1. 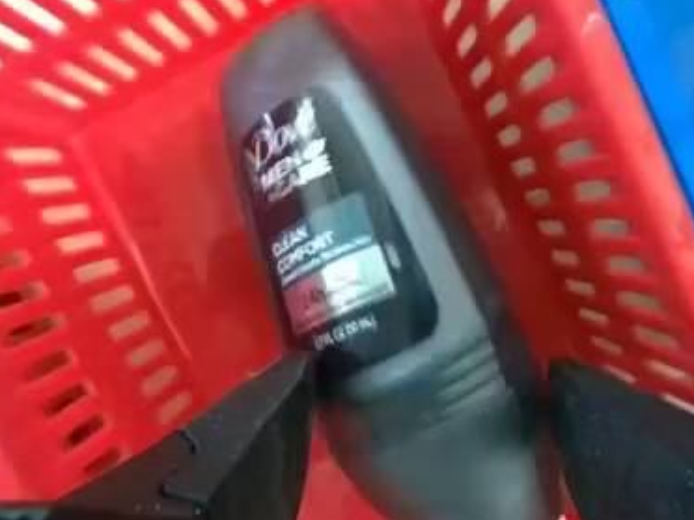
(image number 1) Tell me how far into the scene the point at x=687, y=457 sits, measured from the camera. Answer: roughly 2.6 in
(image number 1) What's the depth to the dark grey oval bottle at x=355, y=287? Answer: roughly 4.0 in
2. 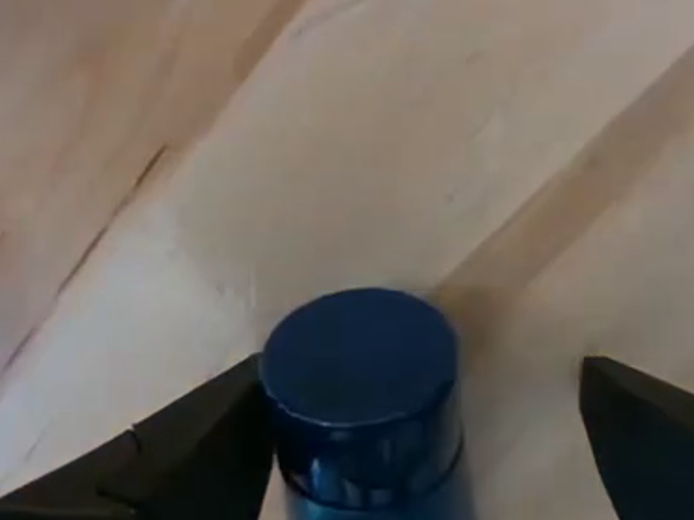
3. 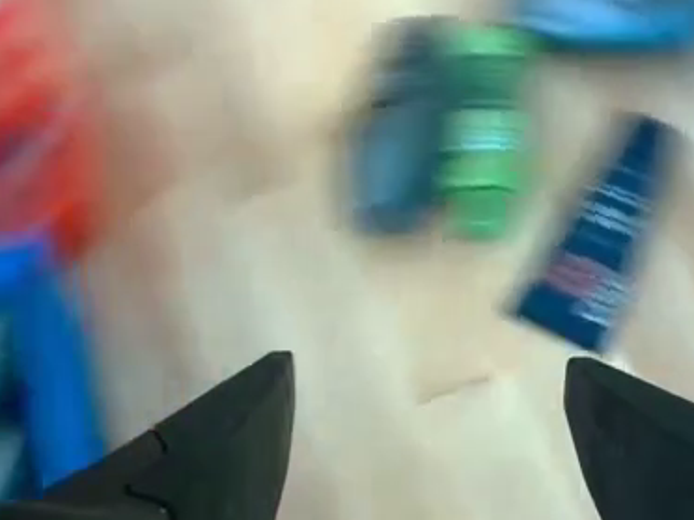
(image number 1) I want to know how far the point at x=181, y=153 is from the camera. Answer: roughly 6.7 in
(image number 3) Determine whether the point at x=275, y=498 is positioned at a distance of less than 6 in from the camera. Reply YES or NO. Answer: YES
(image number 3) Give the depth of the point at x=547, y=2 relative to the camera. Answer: roughly 12.6 in
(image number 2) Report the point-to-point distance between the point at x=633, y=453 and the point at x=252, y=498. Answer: roughly 2.2 in
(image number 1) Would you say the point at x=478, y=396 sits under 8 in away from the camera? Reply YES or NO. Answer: YES
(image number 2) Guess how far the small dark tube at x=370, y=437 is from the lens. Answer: roughly 3.3 in
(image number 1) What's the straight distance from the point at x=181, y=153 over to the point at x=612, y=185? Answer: roughly 4.5 in
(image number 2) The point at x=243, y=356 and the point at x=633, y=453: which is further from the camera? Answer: the point at x=243, y=356
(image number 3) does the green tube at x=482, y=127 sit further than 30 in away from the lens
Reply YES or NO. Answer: NO
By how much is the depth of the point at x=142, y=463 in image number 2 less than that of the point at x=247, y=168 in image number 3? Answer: 10.5 in
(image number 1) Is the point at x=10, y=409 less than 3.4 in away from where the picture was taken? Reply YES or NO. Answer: NO
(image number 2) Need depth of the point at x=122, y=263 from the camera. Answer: roughly 4.4 in
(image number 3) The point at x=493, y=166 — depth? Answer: roughly 11.7 in
